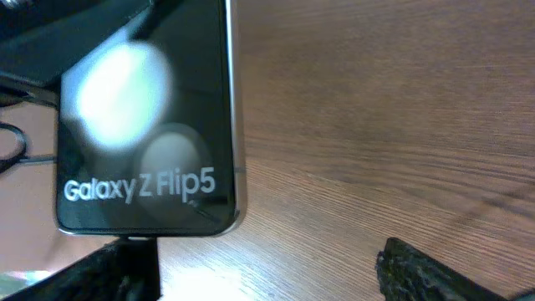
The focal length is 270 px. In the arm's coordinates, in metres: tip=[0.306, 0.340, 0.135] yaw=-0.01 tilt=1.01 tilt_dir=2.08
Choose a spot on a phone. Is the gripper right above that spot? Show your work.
Phone: at (151, 168)
Spot straight below the gripper: (264, 249)
Error right in the picture ~ -0.010 m
Error up in the picture ~ 0.021 m
Picture right, in the arm's axes = (cos(yaw), sin(yaw)) = (cos(-0.01), sin(-0.01)) = (1.000, -0.010)
Picture up, in the arm's axes = (-sin(yaw), cos(yaw)) = (0.010, 1.000)
Move = error right * picture right + error up * picture up = -0.010 * (1.000, -0.010) + 0.021 * (0.010, 1.000) = (-0.010, 0.021) m
Goal = tip + move = (0.306, 0.340) + (-0.010, 0.021) = (0.296, 0.361) m
Distance to move = sqrt((-0.010)**2 + 0.021**2) = 0.023 m
Lined up (within 0.02 m)? 0.023 >= 0.02, so no
